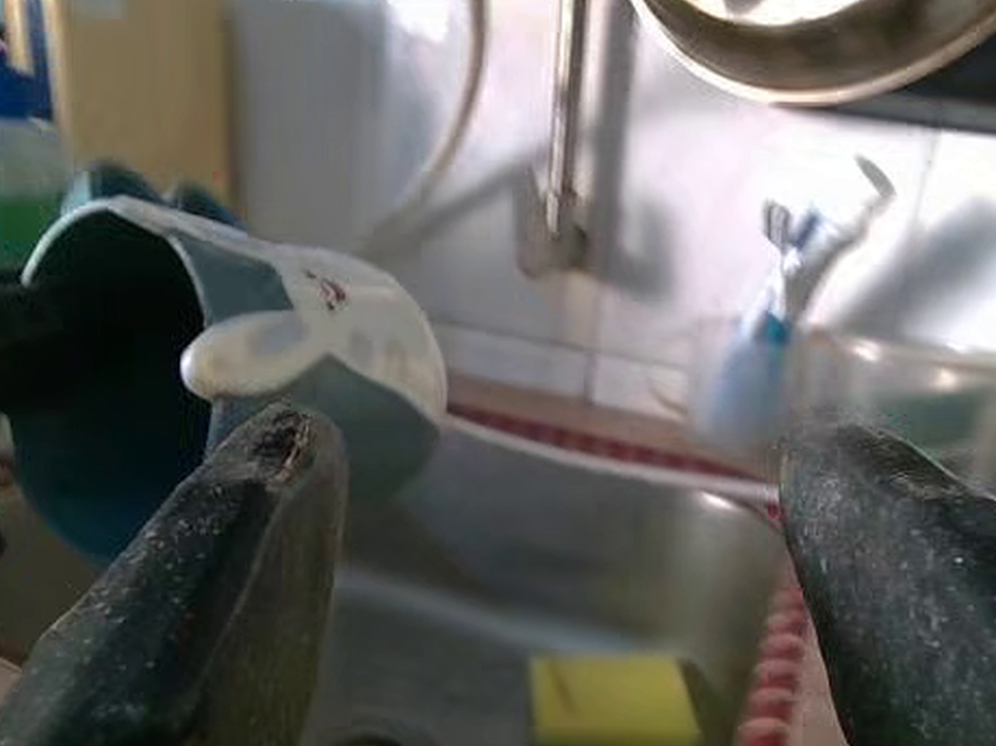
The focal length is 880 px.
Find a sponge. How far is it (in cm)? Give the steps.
Position in the image: (623, 708)
Edge pixels: (532, 709), (693, 709)
Apparent span = 693 - 532 = 161 px
Real span ~ 9.5 cm
Distance from the camera = focal length * real span / apparent span = 880 * 9.5 / 161 = 51.9 cm
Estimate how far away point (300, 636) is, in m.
0.08
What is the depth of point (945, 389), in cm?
44.2
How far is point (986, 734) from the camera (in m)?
0.06
